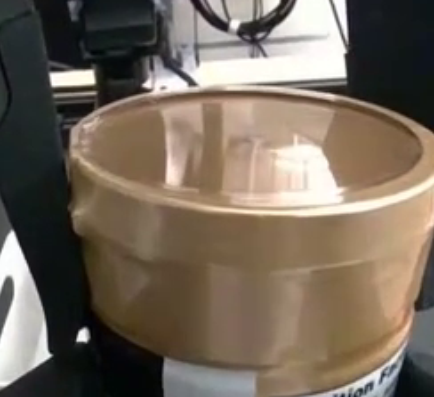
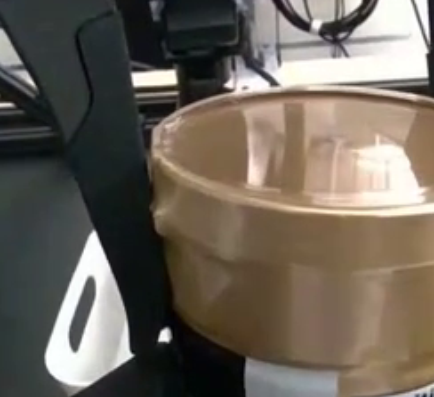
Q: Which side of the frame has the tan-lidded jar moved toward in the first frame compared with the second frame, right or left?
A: left
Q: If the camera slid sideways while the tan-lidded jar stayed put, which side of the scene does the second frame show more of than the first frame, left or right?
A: left
